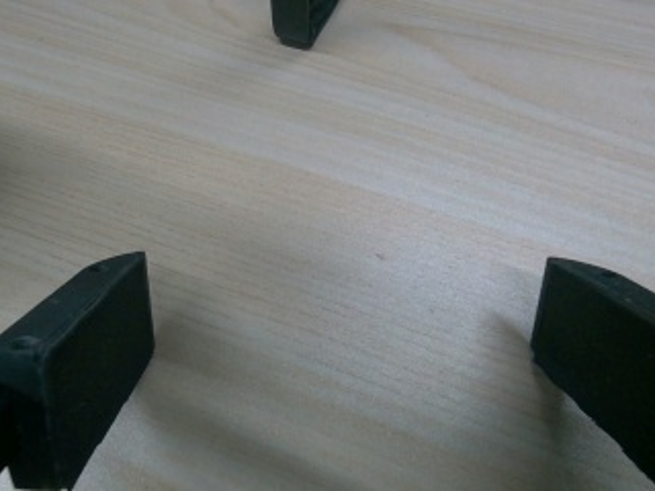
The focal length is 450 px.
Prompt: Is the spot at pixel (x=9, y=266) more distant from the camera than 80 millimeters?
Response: Yep

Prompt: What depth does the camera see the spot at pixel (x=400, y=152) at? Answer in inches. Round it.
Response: About 5 inches

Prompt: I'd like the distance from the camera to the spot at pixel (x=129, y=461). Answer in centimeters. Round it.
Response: About 9 centimeters

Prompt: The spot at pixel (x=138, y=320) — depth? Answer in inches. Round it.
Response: About 3 inches

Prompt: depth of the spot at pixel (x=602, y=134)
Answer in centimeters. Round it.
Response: About 14 centimeters

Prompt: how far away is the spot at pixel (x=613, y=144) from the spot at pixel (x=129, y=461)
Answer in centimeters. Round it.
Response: About 15 centimeters

